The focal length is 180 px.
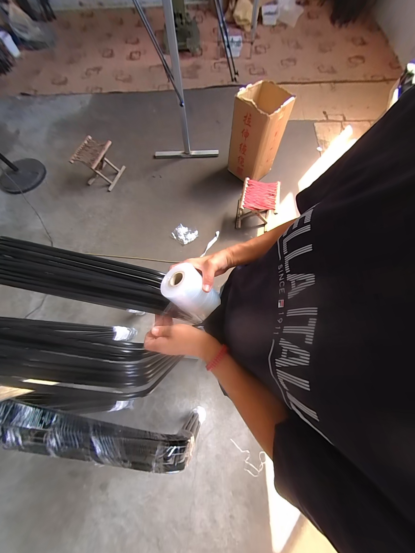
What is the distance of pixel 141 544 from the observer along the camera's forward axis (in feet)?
2.92

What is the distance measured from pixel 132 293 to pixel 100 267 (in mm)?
97

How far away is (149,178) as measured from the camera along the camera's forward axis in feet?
5.51

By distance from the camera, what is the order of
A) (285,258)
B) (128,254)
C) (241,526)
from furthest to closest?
(128,254), (241,526), (285,258)

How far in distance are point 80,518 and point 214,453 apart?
2.351ft

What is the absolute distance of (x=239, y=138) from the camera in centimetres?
137.2

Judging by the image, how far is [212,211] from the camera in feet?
5.07

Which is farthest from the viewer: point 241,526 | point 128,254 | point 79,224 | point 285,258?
point 79,224

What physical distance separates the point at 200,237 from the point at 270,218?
57.6 cm

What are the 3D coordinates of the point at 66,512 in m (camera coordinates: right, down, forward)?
(-0.715, 1.197, 0.931)

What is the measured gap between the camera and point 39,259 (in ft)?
1.28

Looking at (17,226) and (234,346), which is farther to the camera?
(17,226)

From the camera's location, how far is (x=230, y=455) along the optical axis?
3.384ft

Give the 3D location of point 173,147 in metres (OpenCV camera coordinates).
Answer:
(-0.364, -1.376, 1.954)

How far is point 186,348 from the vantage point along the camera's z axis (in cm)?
29.9

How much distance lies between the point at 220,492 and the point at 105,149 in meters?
2.43

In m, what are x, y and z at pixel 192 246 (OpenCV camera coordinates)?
(-0.117, -0.242, 1.463)

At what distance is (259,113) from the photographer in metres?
1.14

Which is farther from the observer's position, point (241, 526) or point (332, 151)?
point (332, 151)

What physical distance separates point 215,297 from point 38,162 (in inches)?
97.52

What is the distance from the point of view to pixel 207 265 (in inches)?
13.03

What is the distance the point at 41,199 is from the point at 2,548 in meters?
2.17

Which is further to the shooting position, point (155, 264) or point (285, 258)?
point (155, 264)
